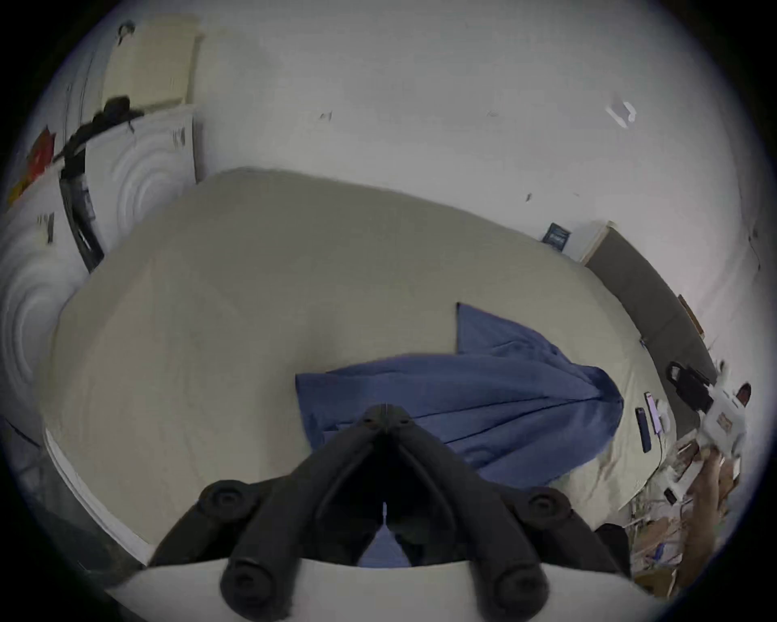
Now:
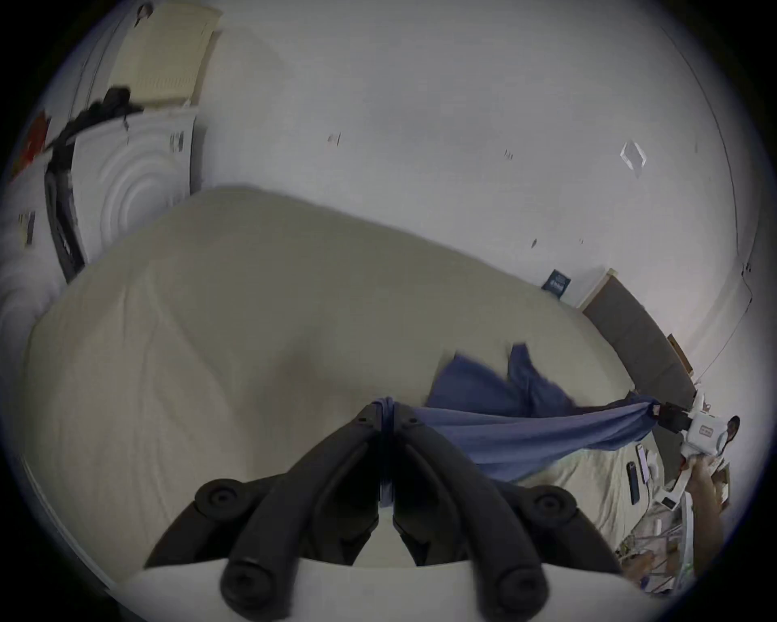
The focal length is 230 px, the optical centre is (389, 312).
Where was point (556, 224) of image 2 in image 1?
[549, 179]
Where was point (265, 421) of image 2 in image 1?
[286, 341]
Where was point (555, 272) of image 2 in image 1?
[553, 225]
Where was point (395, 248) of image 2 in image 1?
[394, 208]
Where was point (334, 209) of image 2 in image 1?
[334, 180]
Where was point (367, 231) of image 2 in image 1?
[366, 196]
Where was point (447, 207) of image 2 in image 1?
[440, 168]
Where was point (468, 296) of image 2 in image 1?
[464, 244]
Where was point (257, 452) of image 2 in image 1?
[279, 366]
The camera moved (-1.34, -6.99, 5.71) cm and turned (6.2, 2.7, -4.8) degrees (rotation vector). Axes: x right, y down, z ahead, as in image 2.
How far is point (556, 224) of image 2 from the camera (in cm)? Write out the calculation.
In image 1: (549, 179)
Lens distortion: too large to triangulate
Depth ≈ 85.4 cm
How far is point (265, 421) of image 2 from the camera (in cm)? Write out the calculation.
In image 1: (286, 341)
Lens distortion: too large to triangulate
Depth ≈ 22.6 cm
